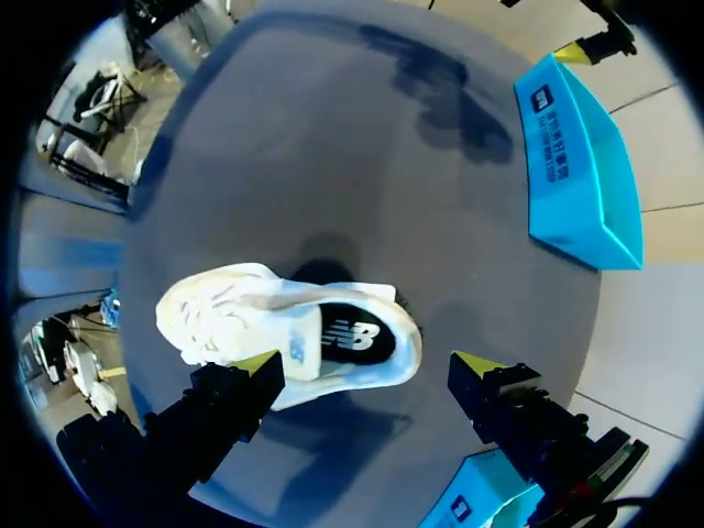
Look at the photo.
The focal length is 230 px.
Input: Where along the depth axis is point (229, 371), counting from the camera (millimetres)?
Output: About 69 millimetres.
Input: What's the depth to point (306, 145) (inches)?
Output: About 10.0 inches.
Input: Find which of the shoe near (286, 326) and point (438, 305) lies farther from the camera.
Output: Point (438, 305).
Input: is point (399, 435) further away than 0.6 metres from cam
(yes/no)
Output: No.
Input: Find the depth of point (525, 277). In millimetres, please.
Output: About 301 millimetres.
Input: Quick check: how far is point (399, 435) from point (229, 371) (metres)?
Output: About 0.306 metres.
